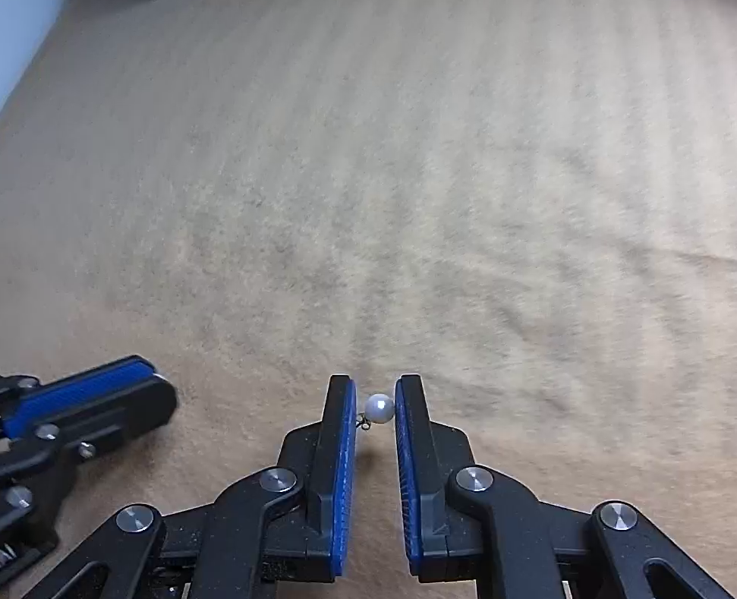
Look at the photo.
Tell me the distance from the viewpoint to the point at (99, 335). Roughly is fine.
About 189 mm
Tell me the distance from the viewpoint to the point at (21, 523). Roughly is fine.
About 79 mm
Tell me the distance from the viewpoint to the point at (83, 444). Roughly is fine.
About 113 mm
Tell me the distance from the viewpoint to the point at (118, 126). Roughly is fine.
About 244 mm
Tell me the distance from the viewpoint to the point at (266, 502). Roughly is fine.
About 75 mm
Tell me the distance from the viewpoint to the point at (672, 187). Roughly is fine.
About 139 mm
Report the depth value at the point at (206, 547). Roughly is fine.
About 63 mm
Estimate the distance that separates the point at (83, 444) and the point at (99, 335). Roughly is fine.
About 90 mm
